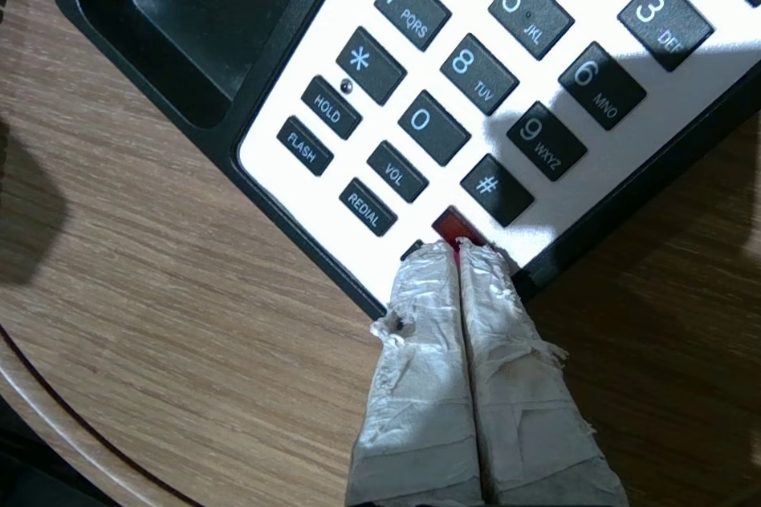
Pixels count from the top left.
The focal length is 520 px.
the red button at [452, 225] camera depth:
5 in.
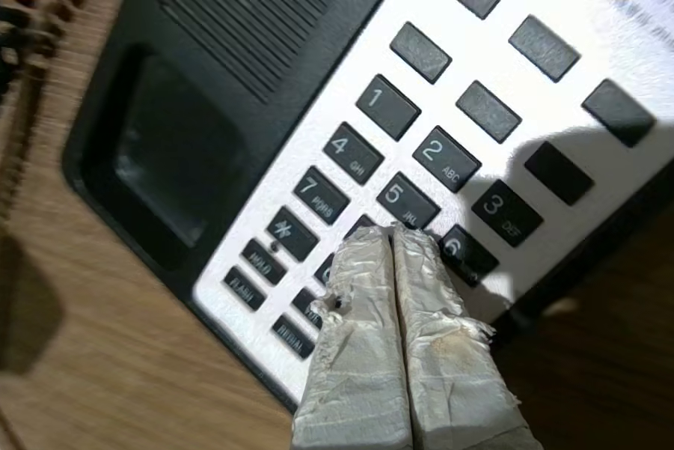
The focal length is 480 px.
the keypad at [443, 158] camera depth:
5 in.
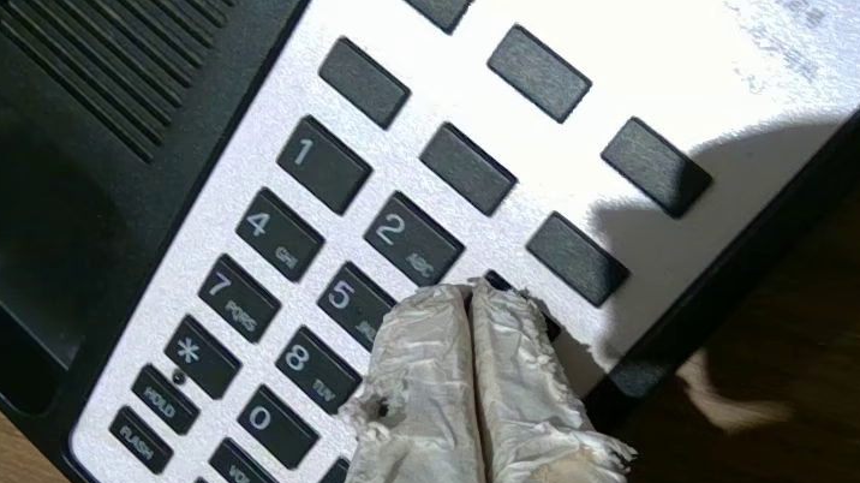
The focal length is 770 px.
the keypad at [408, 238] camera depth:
5 in.
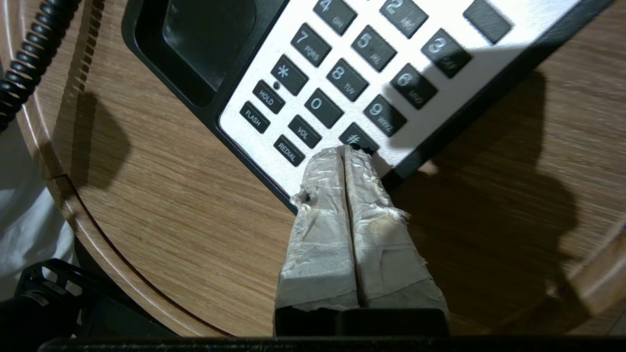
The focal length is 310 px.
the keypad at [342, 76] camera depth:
5 in.
